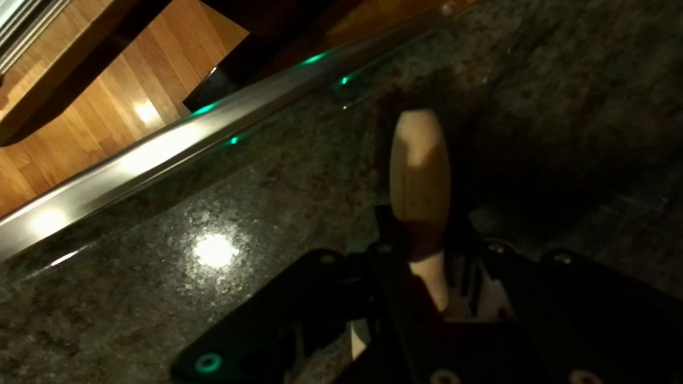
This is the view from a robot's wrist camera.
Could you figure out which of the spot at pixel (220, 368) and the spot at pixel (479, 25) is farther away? the spot at pixel (479, 25)
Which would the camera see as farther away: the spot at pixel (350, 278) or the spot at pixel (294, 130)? the spot at pixel (294, 130)
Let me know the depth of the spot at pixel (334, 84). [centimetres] 18.6 cm
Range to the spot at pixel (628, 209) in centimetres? 18.9 cm
